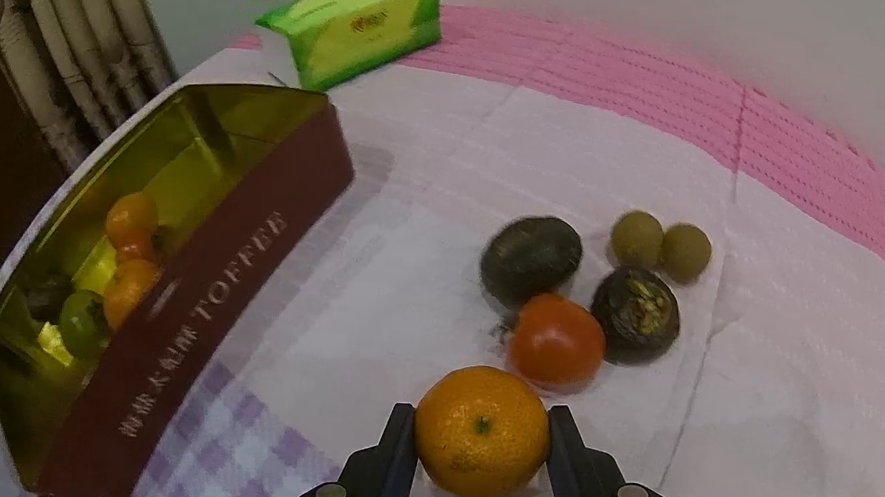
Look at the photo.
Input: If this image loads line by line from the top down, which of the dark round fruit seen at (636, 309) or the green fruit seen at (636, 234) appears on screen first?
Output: the green fruit
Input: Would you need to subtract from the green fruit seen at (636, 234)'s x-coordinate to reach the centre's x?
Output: yes
